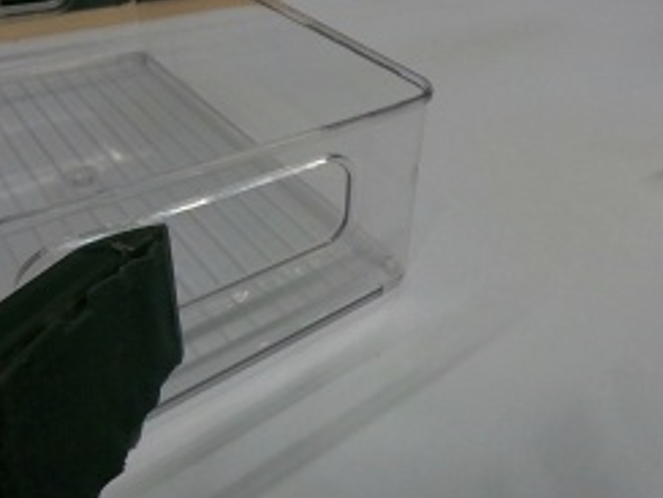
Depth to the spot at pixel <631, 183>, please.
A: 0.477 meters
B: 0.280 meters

B

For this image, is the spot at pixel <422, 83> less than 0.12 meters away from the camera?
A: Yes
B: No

B

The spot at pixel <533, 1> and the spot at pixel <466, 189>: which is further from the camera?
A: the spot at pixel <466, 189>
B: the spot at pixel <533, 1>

B

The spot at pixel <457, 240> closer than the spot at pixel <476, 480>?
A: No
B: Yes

A

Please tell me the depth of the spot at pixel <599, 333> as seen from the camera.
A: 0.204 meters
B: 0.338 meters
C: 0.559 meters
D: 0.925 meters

A

